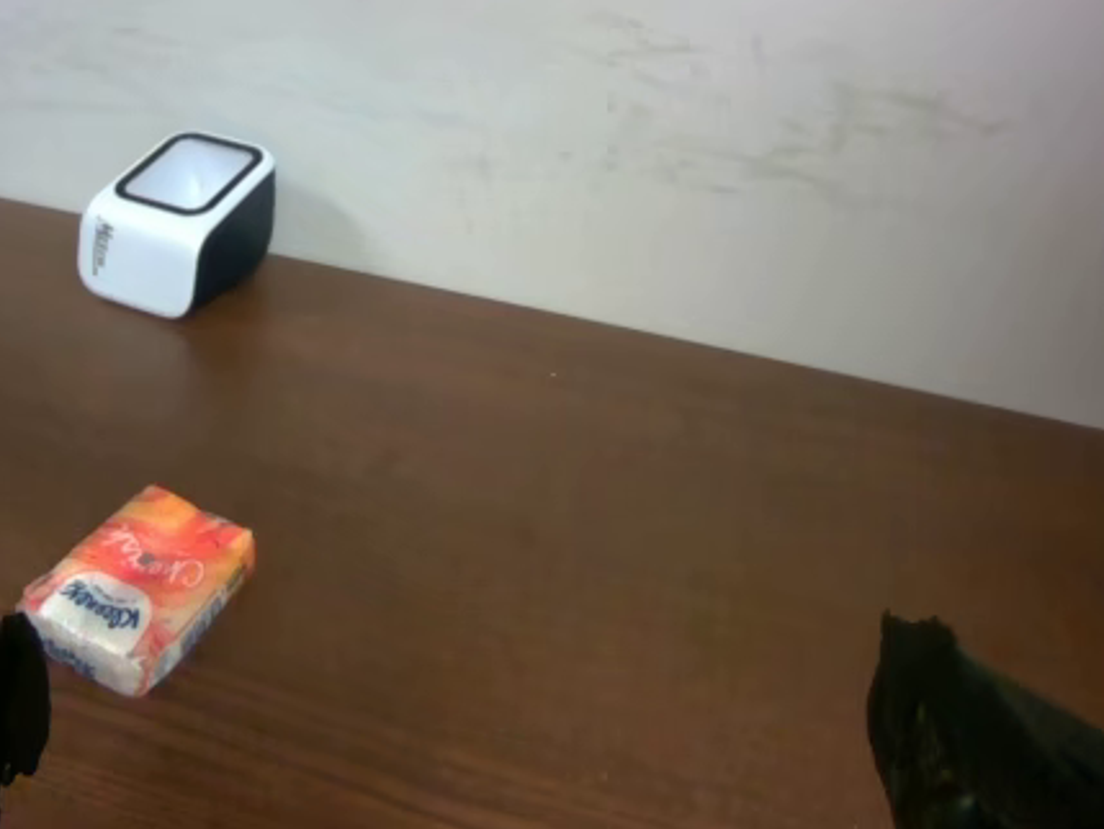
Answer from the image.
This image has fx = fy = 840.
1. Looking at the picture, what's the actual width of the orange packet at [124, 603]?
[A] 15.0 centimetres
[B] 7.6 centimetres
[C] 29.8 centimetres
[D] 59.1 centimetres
[B]
